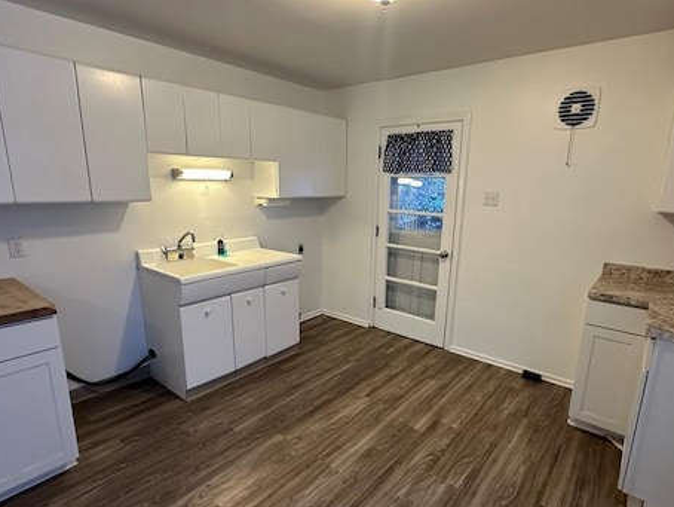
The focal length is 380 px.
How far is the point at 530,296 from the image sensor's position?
2.96 m

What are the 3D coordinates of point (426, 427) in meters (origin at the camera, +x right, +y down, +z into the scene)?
(0.59, 1.14, 2.40)

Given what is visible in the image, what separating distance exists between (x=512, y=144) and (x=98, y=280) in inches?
126

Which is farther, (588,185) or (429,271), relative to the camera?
(429,271)

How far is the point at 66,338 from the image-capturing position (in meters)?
2.59

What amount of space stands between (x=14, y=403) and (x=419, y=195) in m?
3.15

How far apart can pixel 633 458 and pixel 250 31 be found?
3.23 meters

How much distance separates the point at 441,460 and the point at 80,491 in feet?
6.27

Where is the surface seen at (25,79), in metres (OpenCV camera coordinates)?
(-1.60, -0.89, 2.09)

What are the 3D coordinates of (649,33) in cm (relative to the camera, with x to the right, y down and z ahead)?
(193, -134, 233)

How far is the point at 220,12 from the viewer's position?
2289 millimetres

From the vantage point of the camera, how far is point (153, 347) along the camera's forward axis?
9.59 ft

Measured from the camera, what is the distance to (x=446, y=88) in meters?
3.26

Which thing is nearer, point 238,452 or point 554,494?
point 554,494

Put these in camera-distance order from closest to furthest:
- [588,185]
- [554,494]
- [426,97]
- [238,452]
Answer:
[554,494] < [238,452] < [588,185] < [426,97]

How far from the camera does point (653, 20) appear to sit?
2.16m

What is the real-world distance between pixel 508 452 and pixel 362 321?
2.16m

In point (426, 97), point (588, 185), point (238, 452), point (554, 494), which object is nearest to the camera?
point (554, 494)

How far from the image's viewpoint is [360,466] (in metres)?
2.08

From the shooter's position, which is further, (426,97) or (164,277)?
(426,97)

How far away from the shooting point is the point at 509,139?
9.69 feet

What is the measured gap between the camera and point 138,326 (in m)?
2.94

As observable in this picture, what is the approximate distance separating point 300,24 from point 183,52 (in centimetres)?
108
